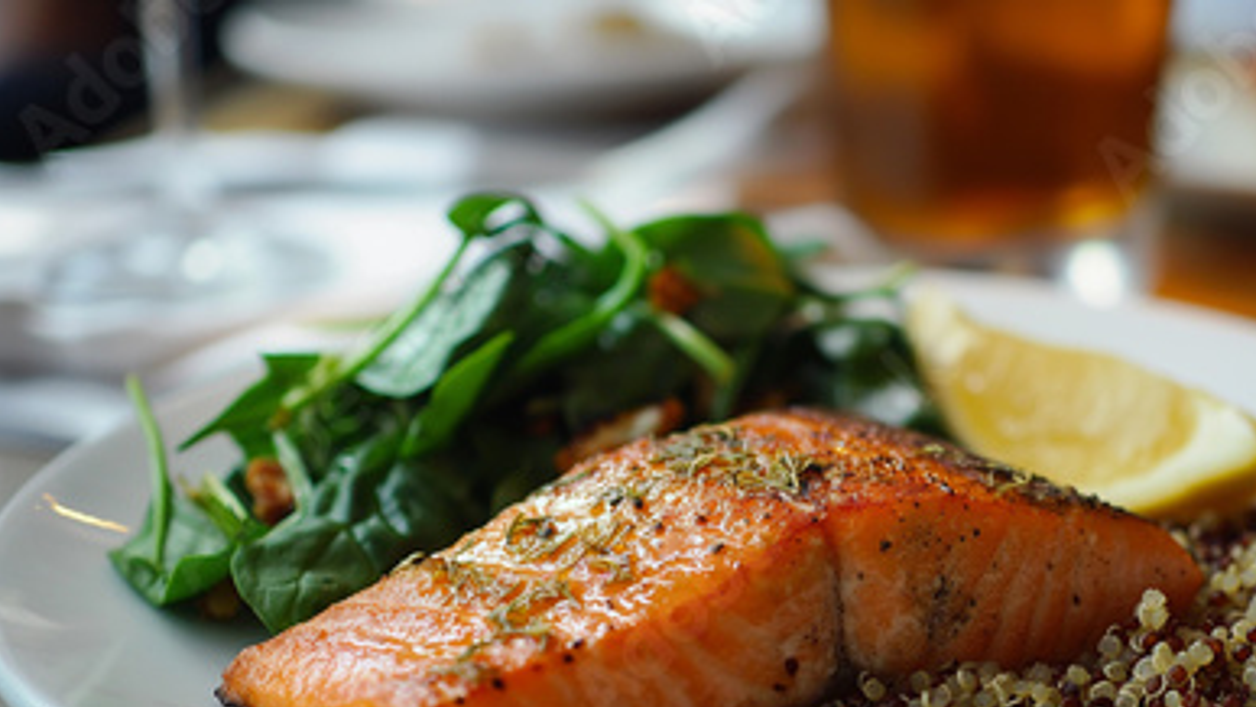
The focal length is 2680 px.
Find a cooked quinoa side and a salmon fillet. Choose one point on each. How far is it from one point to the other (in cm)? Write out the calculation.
Cooked quinoa side: at (1131, 676), depth ≈ 38.8 cm
Salmon fillet: at (696, 604), depth ≈ 37.6 cm
Gap across the image ≈ 6.3 cm
Depth gap = 38.8 - 37.6 = 1.2 cm
Total distance = √(gap across the image² + depth gap²) = √(6.3² + 1.2²) = 6.4 cm
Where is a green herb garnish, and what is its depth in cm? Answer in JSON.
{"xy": [501, 397], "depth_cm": 47.2}
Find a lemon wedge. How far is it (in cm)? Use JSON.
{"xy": [1088, 416], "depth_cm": 47.6}
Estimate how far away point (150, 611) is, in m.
0.41
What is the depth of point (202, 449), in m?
0.47
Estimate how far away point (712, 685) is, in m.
0.38
